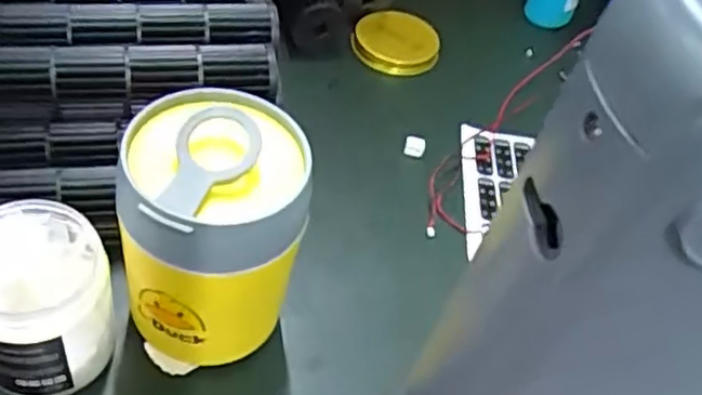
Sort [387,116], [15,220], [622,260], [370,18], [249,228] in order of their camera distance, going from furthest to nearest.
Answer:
[370,18] → [387,116] → [15,220] → [249,228] → [622,260]

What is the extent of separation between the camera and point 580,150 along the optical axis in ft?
0.44

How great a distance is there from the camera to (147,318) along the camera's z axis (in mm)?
372

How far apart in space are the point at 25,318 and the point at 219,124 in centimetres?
12.6

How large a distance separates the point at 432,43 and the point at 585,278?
51.7 centimetres

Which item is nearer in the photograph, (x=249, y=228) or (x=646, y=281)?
(x=646, y=281)

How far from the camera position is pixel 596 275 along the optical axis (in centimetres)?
13.7

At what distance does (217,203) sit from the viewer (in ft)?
1.06

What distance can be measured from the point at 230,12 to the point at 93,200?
0.535ft

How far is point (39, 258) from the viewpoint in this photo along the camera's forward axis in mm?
360

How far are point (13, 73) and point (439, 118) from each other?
1.012 ft

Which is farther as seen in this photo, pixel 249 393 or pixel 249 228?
pixel 249 393

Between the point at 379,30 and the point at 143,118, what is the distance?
0.33m

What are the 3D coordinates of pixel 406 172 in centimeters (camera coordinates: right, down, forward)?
(3.8, -1.8, 54.0)

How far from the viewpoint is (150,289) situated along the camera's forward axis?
347mm

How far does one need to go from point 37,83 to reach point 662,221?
0.39 metres

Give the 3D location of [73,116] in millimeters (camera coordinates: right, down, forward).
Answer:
(-175, -51, 441)

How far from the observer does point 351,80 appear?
607 mm

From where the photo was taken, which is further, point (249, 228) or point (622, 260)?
point (249, 228)

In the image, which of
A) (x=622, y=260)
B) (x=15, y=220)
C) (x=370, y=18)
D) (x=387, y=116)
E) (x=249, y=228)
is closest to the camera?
(x=622, y=260)

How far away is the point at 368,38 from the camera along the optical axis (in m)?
0.62

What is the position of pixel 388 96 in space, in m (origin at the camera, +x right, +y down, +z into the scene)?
(0.029, -0.081, 0.600)

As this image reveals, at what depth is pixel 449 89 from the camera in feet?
1.97
